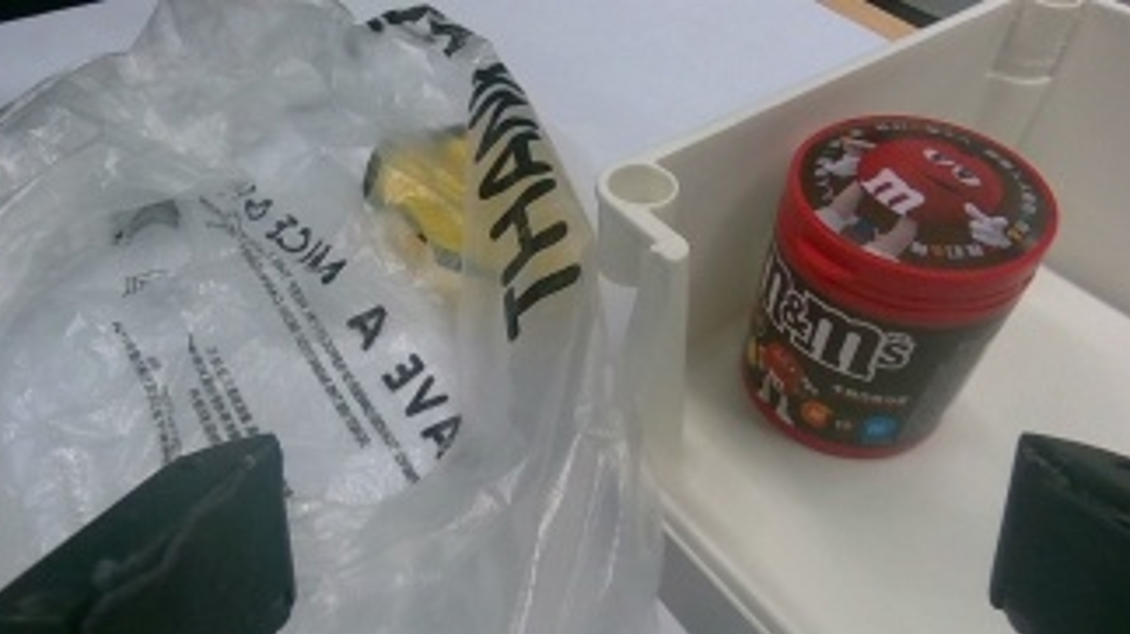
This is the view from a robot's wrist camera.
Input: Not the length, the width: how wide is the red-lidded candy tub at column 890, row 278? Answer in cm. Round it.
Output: I'd put it at 6 cm.
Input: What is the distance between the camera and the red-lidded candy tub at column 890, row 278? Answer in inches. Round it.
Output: Maybe 7 in.
